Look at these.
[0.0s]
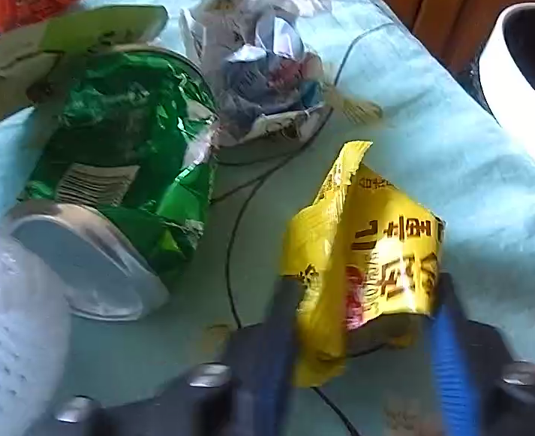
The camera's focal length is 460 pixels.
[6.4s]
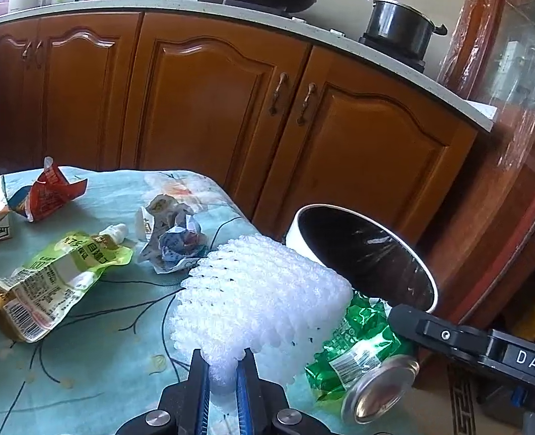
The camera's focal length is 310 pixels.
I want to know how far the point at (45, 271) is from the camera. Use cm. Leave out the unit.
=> 17.6
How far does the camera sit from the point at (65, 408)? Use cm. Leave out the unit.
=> 12.4
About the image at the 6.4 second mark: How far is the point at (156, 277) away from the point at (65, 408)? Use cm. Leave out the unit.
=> 13.0
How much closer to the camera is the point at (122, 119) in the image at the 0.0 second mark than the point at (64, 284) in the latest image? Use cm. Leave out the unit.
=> 3.1
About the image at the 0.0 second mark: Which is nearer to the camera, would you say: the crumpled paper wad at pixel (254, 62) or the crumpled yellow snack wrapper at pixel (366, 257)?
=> crumpled yellow snack wrapper
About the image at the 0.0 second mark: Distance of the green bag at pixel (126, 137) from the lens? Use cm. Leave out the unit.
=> 15.1
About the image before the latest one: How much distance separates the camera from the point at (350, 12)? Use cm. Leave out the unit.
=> 25.1
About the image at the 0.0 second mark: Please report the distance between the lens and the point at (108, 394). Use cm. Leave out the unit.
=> 12.9
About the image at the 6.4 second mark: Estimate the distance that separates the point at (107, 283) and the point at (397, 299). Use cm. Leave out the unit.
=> 37.1
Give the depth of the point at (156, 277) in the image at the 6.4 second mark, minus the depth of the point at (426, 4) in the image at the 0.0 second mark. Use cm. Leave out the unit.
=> -42.0
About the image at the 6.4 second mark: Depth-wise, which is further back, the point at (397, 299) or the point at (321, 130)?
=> point at (321, 130)
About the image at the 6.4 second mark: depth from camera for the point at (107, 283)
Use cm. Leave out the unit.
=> 21.7
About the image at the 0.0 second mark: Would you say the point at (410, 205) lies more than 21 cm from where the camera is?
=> no
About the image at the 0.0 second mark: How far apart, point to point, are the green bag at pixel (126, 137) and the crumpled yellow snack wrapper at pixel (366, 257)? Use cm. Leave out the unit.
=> 9.0
